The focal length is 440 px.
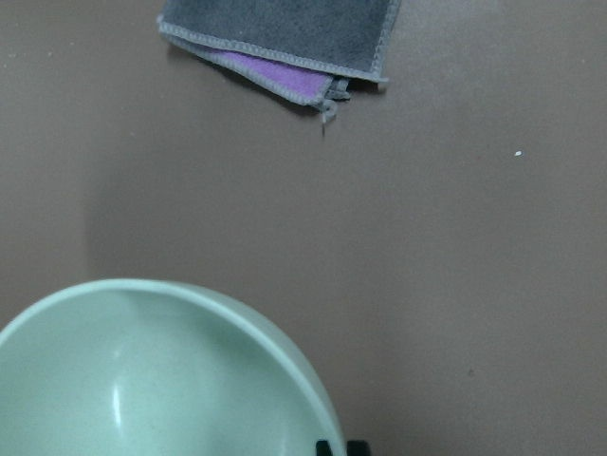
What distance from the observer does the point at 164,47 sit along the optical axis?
270mm

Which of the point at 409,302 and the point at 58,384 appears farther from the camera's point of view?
the point at 409,302

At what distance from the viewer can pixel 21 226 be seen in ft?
0.934

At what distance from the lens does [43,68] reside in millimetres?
283

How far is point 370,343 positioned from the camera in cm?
25.0

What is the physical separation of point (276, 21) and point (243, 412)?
20.8 cm

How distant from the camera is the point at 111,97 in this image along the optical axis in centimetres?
27.6

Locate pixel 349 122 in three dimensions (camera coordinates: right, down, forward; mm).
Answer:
(26, -60, 252)

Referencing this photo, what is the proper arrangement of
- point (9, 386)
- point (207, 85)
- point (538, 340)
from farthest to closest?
point (207, 85)
point (538, 340)
point (9, 386)

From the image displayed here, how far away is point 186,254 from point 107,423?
101mm

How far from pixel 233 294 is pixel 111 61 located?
16.6 cm

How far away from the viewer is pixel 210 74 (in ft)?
0.871

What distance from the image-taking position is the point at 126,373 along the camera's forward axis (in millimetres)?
203

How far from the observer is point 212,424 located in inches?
7.86

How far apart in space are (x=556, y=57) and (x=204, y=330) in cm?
23.1

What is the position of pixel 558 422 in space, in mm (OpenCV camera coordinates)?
(136, 105, 234)

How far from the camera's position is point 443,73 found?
0.244 m

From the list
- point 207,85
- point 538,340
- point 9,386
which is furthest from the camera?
point 207,85

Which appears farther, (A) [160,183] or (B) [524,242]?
(A) [160,183]

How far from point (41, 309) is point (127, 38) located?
176 millimetres

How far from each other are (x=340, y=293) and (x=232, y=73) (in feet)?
0.476

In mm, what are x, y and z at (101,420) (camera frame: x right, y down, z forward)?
(-93, 88, 200)

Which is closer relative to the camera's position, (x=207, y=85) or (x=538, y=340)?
(x=538, y=340)
